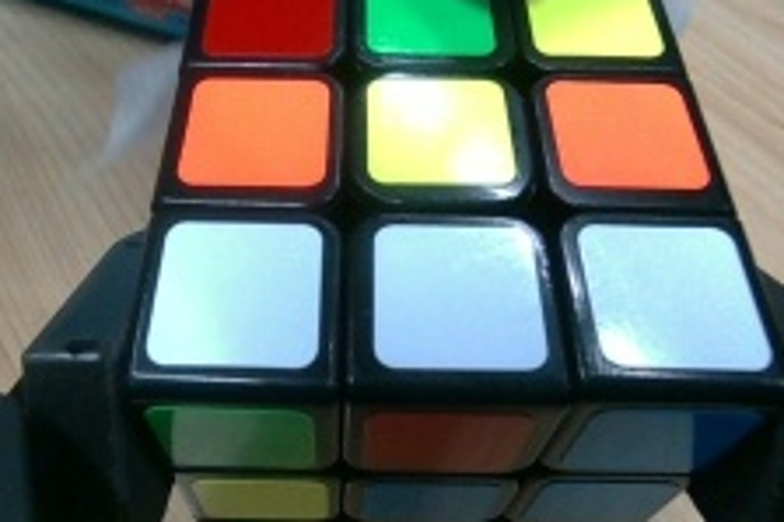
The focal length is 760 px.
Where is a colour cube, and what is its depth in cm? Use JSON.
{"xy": [456, 355], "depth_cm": 5.7}
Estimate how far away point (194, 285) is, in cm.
6.0
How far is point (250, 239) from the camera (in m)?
0.063
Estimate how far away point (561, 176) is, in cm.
6.6
